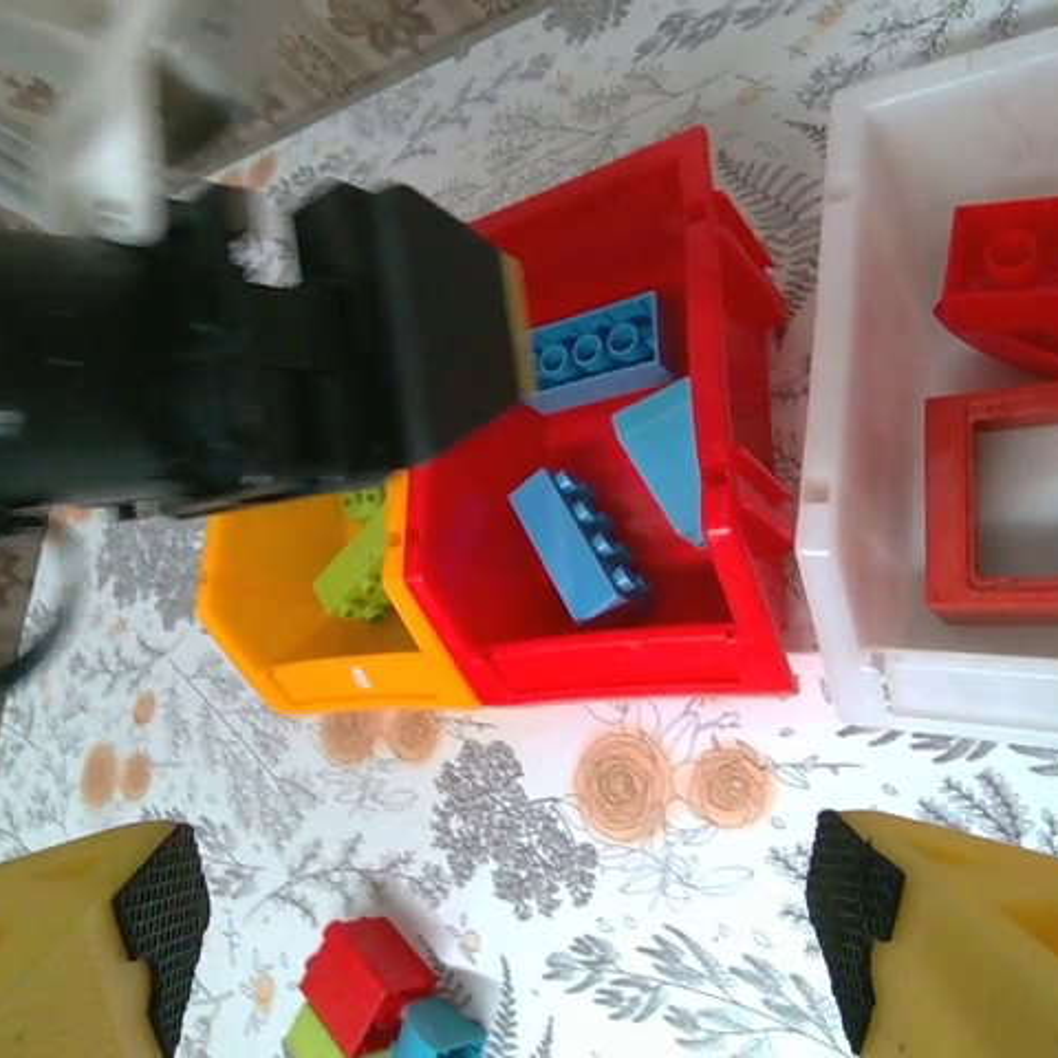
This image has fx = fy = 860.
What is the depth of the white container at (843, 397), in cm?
22.8
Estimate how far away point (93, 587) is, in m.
0.585
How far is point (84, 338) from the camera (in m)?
0.156
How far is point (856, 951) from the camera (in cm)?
8.3
